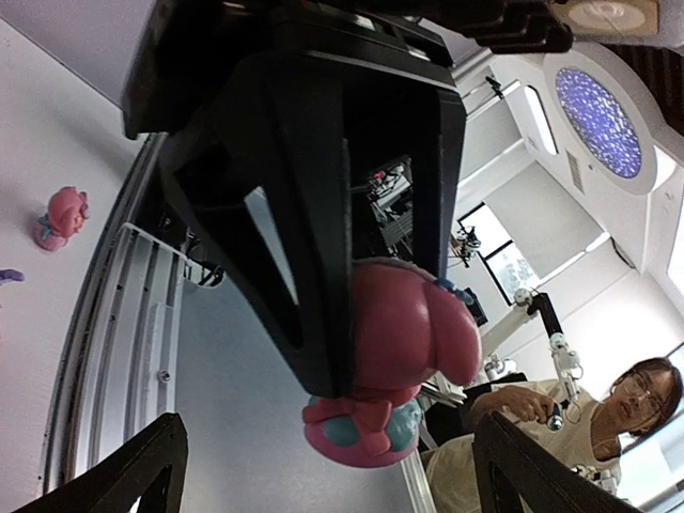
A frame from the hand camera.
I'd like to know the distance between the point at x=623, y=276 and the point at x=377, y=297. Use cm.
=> 495.2 centimeters
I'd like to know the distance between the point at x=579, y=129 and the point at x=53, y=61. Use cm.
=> 357.3 centimeters
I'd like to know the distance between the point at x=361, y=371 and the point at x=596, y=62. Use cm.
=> 282.4 centimeters
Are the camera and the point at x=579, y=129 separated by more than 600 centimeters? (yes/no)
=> No
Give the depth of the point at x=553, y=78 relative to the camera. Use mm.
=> 2469 millimeters
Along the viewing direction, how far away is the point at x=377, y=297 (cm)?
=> 8.9 centimeters
